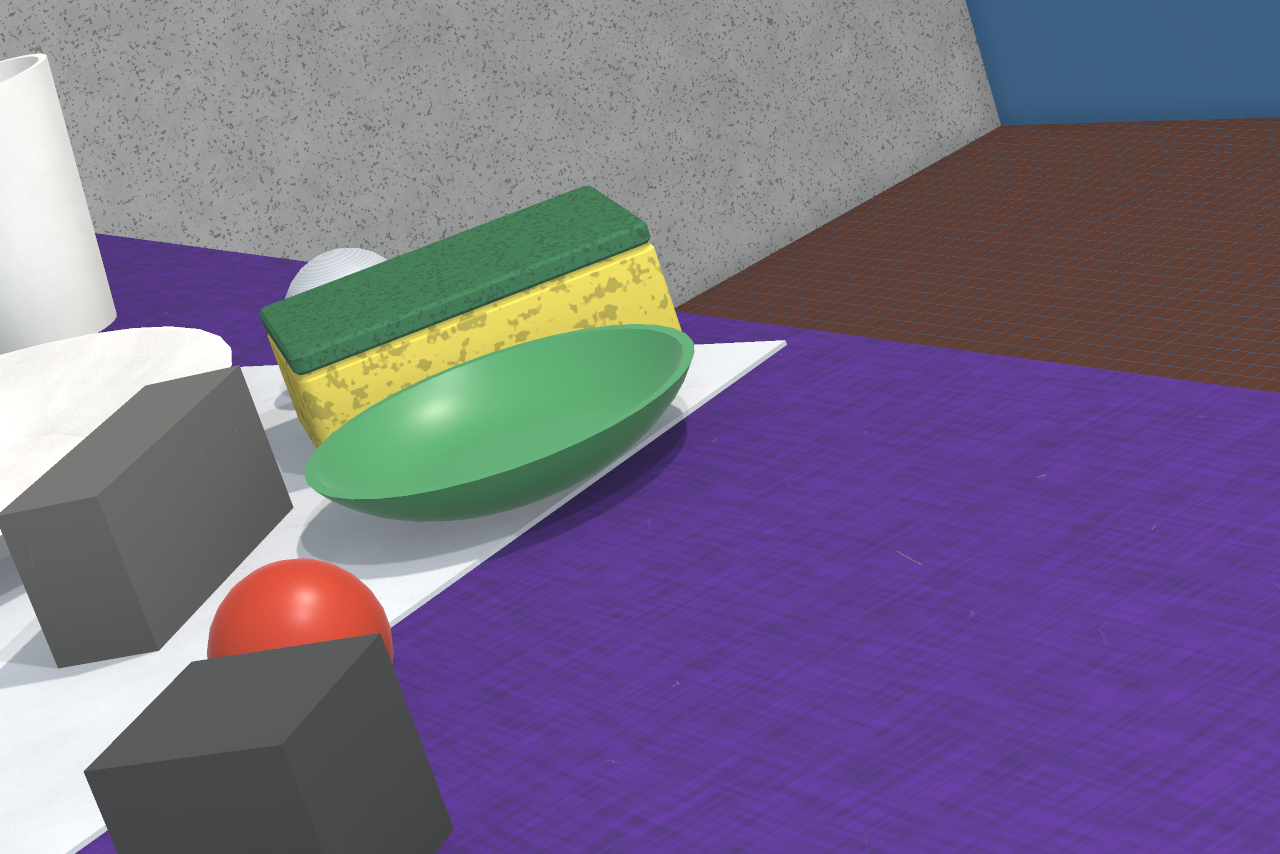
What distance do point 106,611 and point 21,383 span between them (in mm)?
261

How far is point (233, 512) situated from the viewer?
2.517 ft

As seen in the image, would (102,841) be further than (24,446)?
No

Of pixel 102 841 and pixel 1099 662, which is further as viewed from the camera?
pixel 102 841

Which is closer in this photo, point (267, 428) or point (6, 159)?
point (267, 428)

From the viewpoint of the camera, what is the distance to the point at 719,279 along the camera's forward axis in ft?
14.391

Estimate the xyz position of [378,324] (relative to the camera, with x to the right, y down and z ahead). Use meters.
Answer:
(-0.071, -0.028, 0.800)

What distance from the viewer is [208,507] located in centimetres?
75.6

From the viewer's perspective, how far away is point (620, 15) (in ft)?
13.927

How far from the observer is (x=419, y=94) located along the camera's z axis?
404.3cm

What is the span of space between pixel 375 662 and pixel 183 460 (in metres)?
0.204

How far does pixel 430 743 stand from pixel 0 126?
48.0cm

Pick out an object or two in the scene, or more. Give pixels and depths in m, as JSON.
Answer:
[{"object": "sponge", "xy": [464, 303], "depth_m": 0.803}, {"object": "bowl", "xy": [504, 425], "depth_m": 0.790}]

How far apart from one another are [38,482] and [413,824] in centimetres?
21.4

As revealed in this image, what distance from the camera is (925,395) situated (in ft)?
2.379

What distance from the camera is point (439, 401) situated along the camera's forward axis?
0.797 meters

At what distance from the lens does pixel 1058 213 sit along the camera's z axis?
4175mm

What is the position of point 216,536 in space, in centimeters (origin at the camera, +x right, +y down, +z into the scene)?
(-10.8, 2.8, 75.7)
